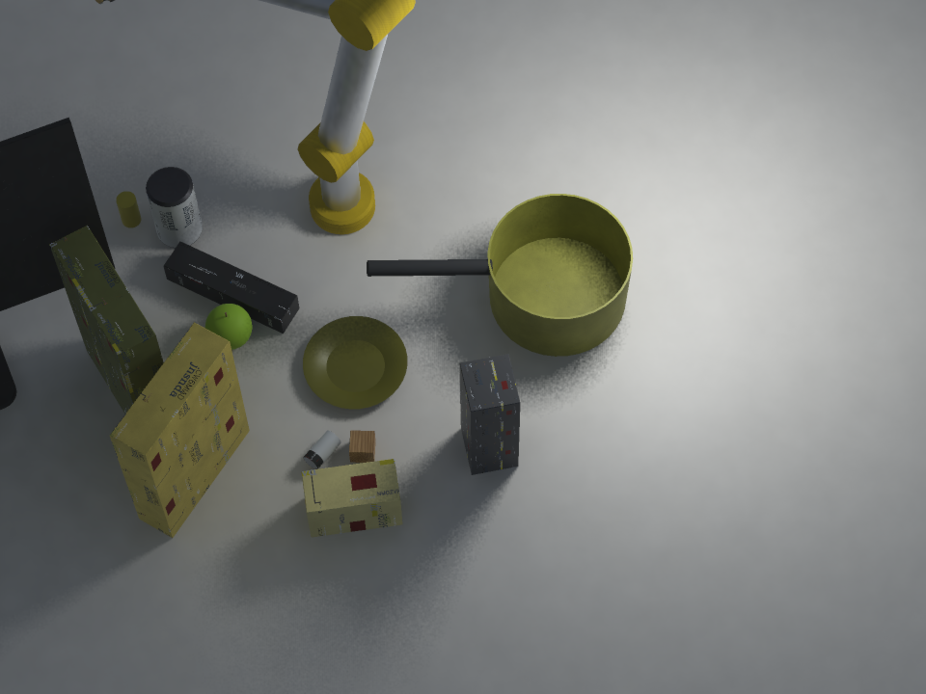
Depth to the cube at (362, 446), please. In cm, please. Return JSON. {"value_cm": 294}
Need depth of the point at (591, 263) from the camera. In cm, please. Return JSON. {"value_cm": 311}
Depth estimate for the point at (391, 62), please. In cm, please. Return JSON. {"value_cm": 328}
